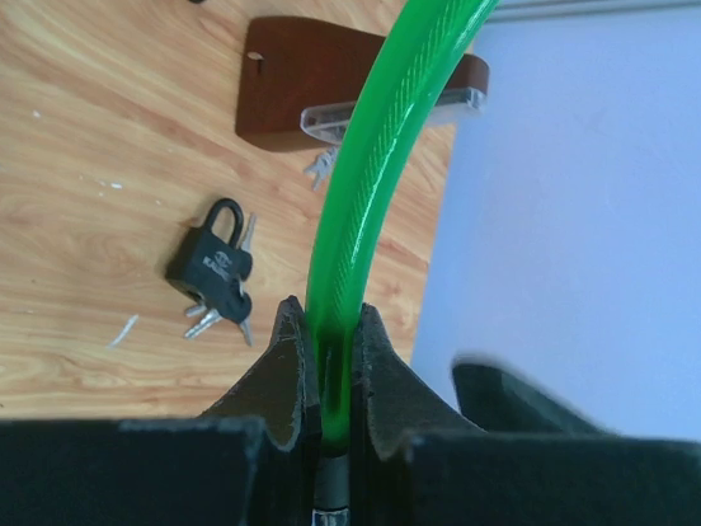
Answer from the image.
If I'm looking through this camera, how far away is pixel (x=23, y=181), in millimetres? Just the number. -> 324
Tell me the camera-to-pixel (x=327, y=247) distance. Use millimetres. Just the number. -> 107
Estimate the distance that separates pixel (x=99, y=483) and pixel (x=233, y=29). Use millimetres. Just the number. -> 475
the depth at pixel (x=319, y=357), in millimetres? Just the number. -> 107
